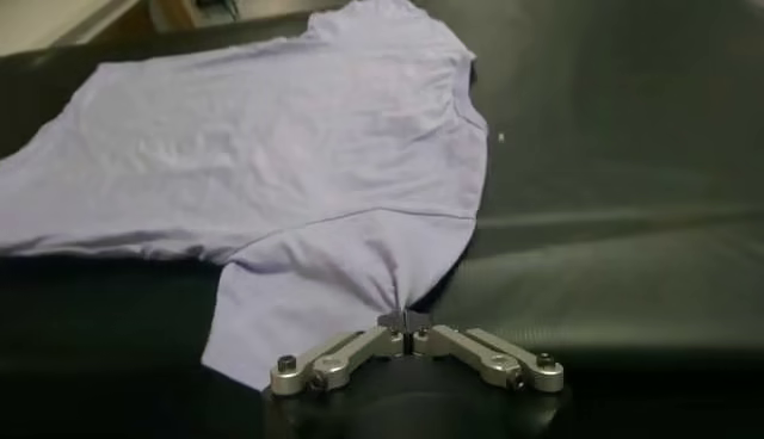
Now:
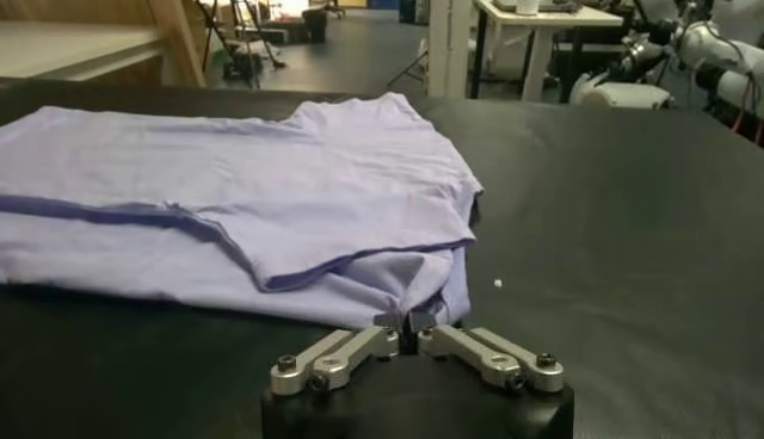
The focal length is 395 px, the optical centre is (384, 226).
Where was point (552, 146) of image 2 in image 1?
[539, 19]
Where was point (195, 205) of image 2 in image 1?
[264, 125]
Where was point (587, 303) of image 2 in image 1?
[567, 140]
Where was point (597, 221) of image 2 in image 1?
[577, 78]
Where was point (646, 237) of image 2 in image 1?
[615, 84]
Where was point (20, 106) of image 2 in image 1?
[70, 75]
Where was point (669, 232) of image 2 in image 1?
[634, 76]
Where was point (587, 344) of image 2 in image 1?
[567, 165]
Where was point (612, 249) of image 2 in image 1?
[588, 98]
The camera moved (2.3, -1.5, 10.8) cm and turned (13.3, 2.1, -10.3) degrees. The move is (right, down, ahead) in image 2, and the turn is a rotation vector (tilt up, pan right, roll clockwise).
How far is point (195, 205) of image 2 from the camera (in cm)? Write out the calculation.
In image 1: (264, 125)
Lens distortion: small
Corrected for the turn = (264, 125) rotated by (-13.3, -2.1, 10.3) degrees = (264, 197)
Shift in x = 264 - 195 = 69 px
Pixels from centre = 264 - 384 = -120 px
Depth = (focal length * move right - pixels from centre * move ahead) / shift = (395 * 2.3 - (-120) * 10.8) / 69 = (908.5 - (-1296)) / 69 = 2204.5 / 69 = 31.9 cm
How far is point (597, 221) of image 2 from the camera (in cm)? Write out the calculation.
In image 1: (577, 78)
Lens distortion: small
Corrected for the turn = (577, 78) rotated by (-13.3, -2.1, 10.3) degrees = (565, 210)
Shift in x = 565 - 597 = -32 px
Pixels from centre = 565 - 384 = 181 px
Depth = (focal length * move right - pixels from centre * move ahead) / shift = (395 * 2.3 - 181 * 10.8) / (-32) = (908.5 - 1954.8) / (-32) = -1046.3 / (-32) = 32.7 cm
